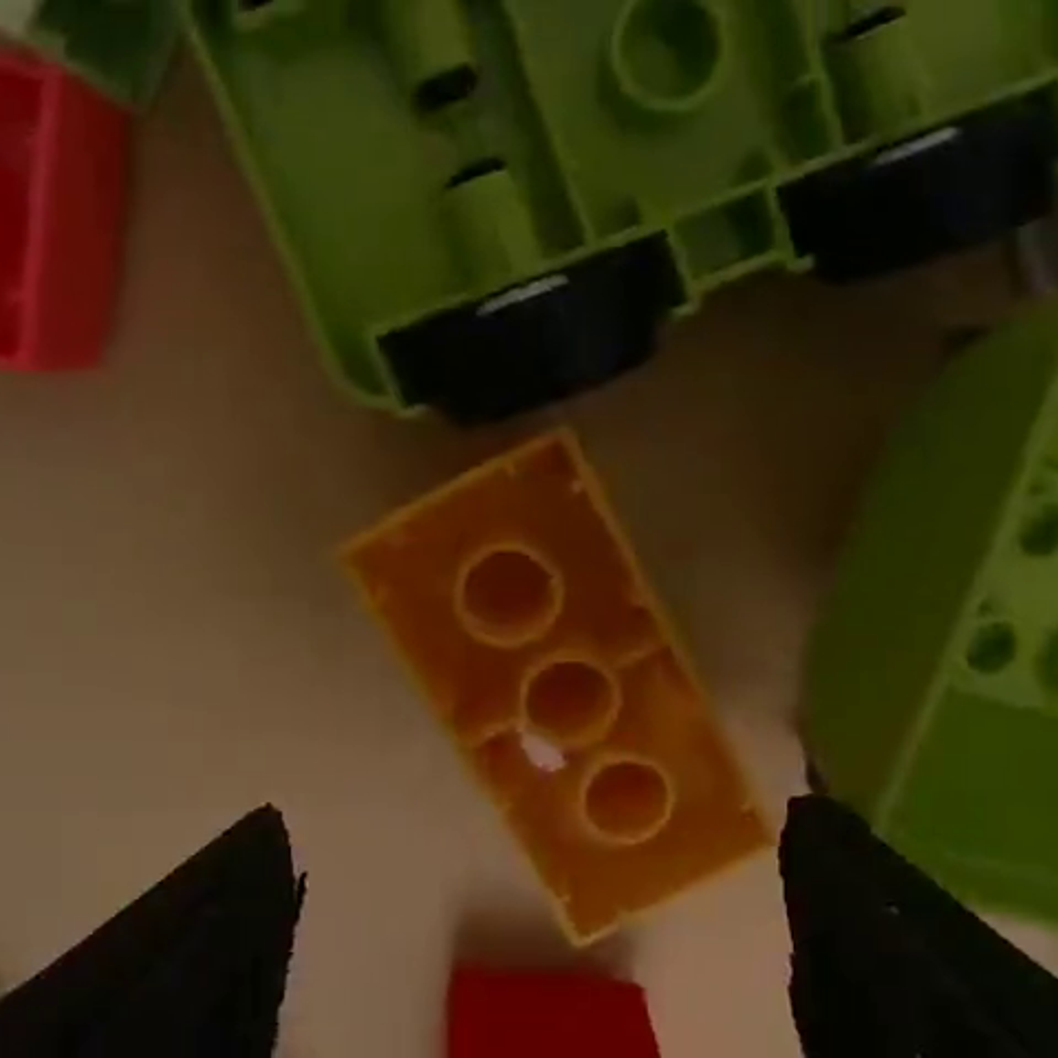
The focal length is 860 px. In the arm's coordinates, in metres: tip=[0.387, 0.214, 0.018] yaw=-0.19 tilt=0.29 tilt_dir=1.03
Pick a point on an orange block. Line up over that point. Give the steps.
Orange block: at (571, 761)
Going straight down, the gripper lands at: (527, 768)
Error right in the image ~ 0.005 m
Error up in the image ~ 0.000 m
Image right, in the arm's axes = (cos(yaw), sin(yaw)) = (cos(-0.19), sin(-0.19)) = (0.982, -0.189)
Image up, in the arm's axes = (-sin(yaw), cos(yaw)) = (0.189, 0.982)
Move = error right * image right + error up * image up = 0.005 * (0.982, -0.189) + 0.000 * (0.189, 0.982) = (0.005, -0.001) m
New position = tip + move = (0.387, 0.214) + (0.005, -0.001) = (0.392, 0.213) m
Distance to move = sqrt(0.005**2 + (-0.001)**2) = 0.005 m
Lined up before the move (within 0.02 m)? 0.005 < 0.02, so yes
